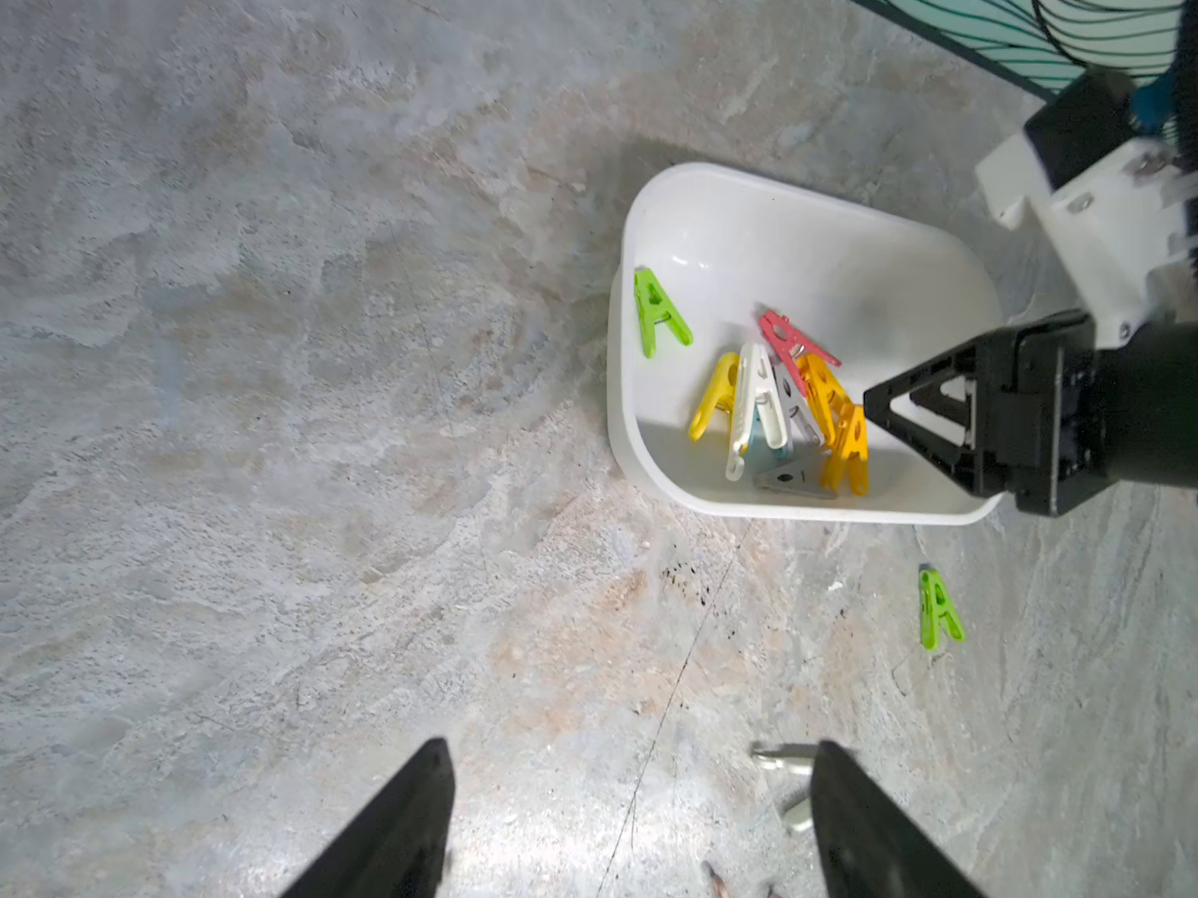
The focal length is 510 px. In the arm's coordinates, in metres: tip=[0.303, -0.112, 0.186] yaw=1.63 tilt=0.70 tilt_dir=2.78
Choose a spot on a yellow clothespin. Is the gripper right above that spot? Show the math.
Yellow clothespin: at (726, 372)
Going straight down, the gripper lands at: (520, 631)
Error right in the picture ≈ 0.117 m
Error up in the picture ≈ 0.137 m
Picture right, in the arm's axes = (cos(yaw), sin(yaw)) = (cos(1.63), sin(1.63)) = (-0.059, 0.998)
Picture up, in the arm's axes = (-sin(yaw), cos(yaw)) = (-0.998, -0.059)
Move = error right · picture right + error up · picture up = 0.117 · (-0.059, 0.998) + 0.137 · (-0.998, -0.059) = (-0.144, 0.109) m
Goal = tip + move = (0.303, -0.112) + (-0.144, 0.109) = (0.159, -0.003) m
Distance to move = √((-0.144)² + 0.109²) = 0.181 m
Lined up (within 0.02 m)? 0.181 ≥ 0.02, so no
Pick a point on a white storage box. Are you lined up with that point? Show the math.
White storage box: at (745, 245)
Going straight down, the gripper lands at: (520, 631)
Error right in the picture ≈ 0.128 m
Error up in the picture ≈ 0.210 m
Picture right, in the arm's axes = (cos(yaw), sin(yaw)) = (cos(1.63), sin(1.63)) = (-0.059, 0.998)
Picture up, in the arm's axes = (-sin(yaw), cos(yaw)) = (-0.998, -0.059)
Move = error right · picture right + error up · picture up = 0.128 · (-0.059, 0.998) + 0.210 · (-0.998, -0.059) = (-0.217, 0.115) m
Goal = tip + move = (0.303, -0.112) + (-0.217, 0.115) = (0.086, 0.003) m
Distance to move = √((-0.217)² + 0.115²) = 0.246 m
Lined up (within 0.02 m)? 0.246 ≥ 0.02, so no
